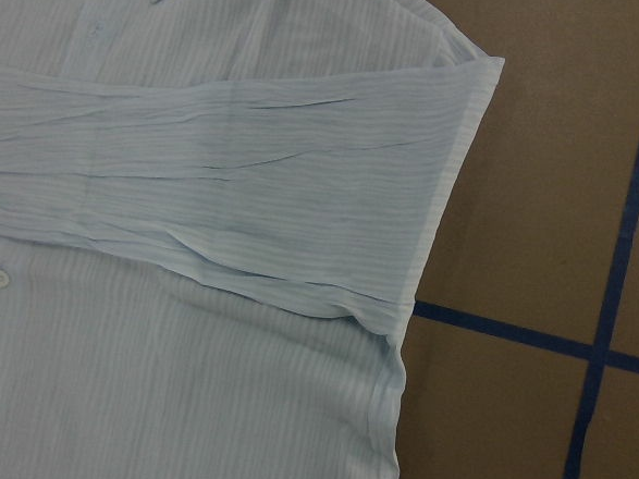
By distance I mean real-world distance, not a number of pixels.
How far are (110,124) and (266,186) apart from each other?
11.8cm

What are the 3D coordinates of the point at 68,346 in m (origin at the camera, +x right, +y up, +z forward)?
(-0.168, -0.072, 0.339)

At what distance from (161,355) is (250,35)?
0.740ft

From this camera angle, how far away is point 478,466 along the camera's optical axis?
0.312 meters

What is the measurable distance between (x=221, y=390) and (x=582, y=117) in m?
0.297

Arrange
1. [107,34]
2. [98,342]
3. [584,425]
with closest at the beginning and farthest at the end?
[584,425], [98,342], [107,34]

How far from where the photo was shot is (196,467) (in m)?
0.324

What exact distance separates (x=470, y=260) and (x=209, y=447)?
20.8 centimetres

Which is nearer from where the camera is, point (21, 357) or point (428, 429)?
point (428, 429)

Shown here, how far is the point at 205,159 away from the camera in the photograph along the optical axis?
1.133ft

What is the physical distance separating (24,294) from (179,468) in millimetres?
156

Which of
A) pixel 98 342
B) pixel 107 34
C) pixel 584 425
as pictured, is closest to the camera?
pixel 584 425

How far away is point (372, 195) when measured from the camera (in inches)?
12.94

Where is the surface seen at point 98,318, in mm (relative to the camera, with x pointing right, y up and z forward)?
(-147, -53, 339)

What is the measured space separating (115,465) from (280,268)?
0.548 ft

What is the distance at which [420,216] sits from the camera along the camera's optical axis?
0.317 m

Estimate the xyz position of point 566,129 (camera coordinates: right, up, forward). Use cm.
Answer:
(16.2, 7.3, 32.7)

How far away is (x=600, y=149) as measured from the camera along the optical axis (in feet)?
1.063

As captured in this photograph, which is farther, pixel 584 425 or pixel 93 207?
pixel 93 207

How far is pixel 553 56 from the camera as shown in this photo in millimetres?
333

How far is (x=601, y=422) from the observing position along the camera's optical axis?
30.7cm

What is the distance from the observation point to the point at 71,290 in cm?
34.1

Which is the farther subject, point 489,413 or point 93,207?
point 93,207
